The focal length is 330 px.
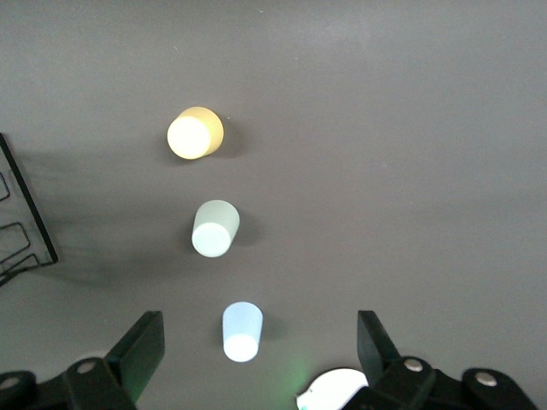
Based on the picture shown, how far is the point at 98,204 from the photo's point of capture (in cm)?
54.9

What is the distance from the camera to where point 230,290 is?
621 mm

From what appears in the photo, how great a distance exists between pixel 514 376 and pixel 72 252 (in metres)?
0.962

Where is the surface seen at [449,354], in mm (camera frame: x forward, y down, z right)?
(710, 320, 375)

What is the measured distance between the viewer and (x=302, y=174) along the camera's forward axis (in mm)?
558

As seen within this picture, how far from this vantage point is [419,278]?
641 mm

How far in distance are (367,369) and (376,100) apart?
0.474m

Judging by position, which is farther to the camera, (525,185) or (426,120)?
(525,185)

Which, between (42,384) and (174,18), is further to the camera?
(174,18)

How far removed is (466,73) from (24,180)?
729 mm

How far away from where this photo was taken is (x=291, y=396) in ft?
2.353

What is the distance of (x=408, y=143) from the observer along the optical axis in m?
0.552

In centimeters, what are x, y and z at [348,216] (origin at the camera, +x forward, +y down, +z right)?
(58.8, 1.8, 12.9)

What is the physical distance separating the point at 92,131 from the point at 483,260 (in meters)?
0.734

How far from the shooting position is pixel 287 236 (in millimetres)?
593

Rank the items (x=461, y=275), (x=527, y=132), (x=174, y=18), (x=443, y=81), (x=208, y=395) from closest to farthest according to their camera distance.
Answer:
1. (x=174, y=18)
2. (x=443, y=81)
3. (x=527, y=132)
4. (x=461, y=275)
5. (x=208, y=395)

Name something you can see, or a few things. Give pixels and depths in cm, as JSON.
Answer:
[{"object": "holder", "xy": [21, 222], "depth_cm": 54.8}]

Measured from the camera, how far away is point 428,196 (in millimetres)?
587
